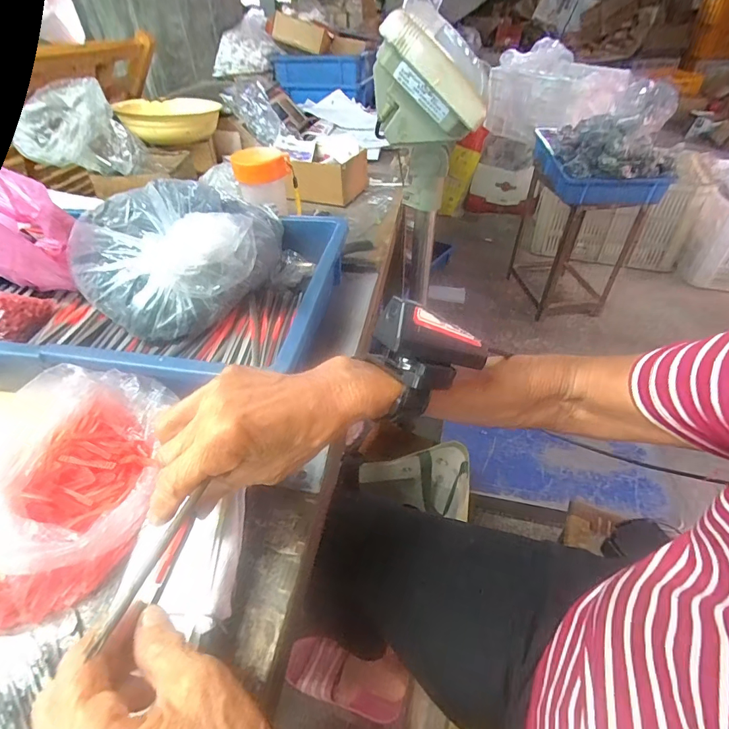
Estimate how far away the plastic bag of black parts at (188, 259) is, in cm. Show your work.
Edges: (67, 251), (282, 251)
True size ≈ 21.5 cm
Apparent size = 282 - 67 = 215 px
Focal length ≈ 420 px
Depth = focal length · true size / apparent size = 420 · 21.5 / 215 = 42.0 cm
